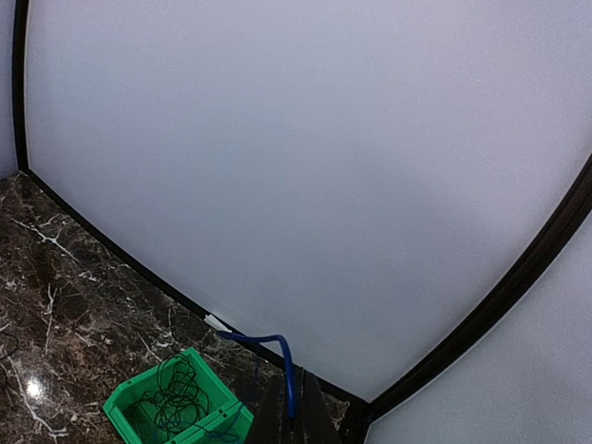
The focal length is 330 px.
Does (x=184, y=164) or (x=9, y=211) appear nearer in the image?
(x=184, y=164)

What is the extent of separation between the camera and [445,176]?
1.221ft

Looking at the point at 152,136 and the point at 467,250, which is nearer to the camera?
the point at 467,250

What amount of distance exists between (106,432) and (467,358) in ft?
1.873

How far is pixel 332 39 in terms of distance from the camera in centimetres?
35.2

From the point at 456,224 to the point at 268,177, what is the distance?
0.889 ft

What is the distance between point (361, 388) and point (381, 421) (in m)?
0.085

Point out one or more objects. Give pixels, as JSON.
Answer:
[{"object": "blue cable", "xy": [291, 368]}]

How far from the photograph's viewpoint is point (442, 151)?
0.361 metres

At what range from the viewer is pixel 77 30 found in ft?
1.605

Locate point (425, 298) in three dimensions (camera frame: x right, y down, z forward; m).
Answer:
(0.194, 0.114, 0.456)

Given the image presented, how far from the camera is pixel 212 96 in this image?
448 millimetres

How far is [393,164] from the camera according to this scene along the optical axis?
0.392m

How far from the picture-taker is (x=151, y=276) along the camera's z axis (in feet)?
2.254

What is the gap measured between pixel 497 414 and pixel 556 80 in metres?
0.383

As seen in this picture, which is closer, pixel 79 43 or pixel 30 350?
pixel 30 350

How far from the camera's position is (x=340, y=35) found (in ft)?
1.133

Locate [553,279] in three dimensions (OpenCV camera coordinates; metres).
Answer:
(0.314, 0.070, 0.308)
